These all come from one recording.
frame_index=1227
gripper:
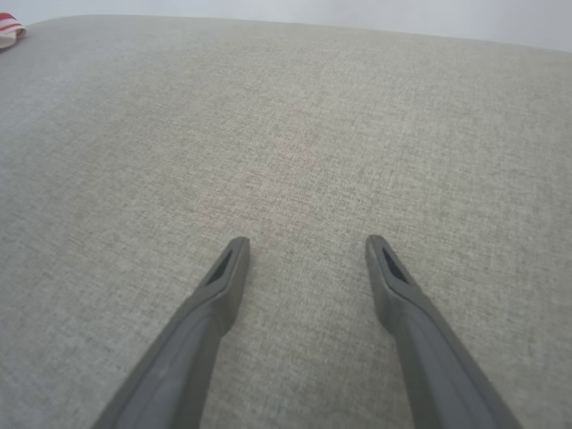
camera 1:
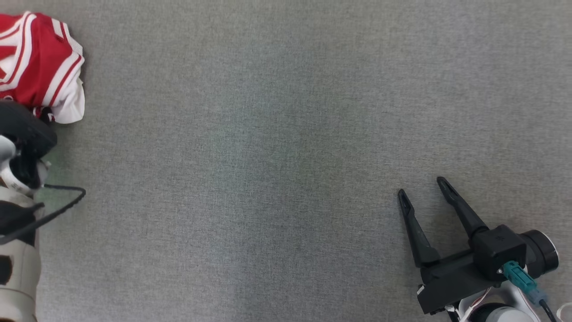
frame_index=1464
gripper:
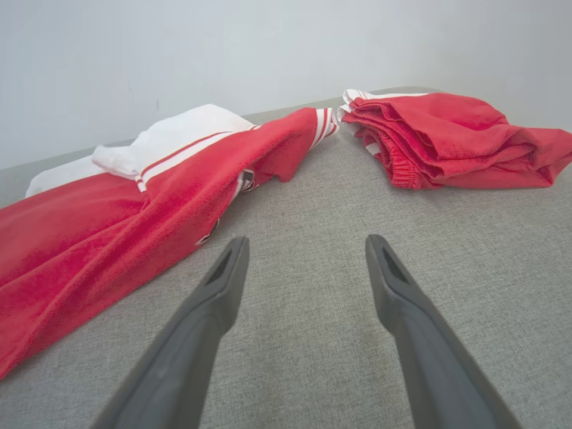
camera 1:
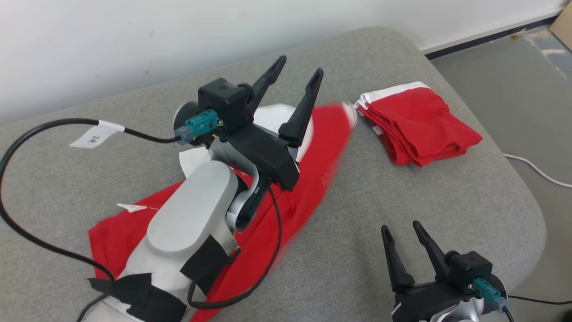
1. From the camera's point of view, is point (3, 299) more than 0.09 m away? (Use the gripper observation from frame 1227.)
Yes
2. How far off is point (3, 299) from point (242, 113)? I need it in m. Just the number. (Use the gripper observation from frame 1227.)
0.131
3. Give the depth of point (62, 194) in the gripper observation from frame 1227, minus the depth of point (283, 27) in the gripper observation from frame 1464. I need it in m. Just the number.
-0.374
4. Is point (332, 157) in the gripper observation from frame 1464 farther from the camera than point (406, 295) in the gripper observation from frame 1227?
Yes
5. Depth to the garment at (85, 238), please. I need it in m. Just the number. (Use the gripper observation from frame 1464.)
0.201
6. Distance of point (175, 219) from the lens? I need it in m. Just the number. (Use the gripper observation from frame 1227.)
0.123
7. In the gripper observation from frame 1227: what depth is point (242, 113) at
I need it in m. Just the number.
0.164
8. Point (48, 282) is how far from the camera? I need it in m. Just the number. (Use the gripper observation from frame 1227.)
0.115
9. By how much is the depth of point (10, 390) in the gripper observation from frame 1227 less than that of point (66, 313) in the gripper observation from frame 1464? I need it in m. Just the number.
0.086
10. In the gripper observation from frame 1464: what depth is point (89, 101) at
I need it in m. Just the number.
0.553
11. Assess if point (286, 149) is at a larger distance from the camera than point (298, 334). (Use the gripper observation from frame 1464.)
Yes
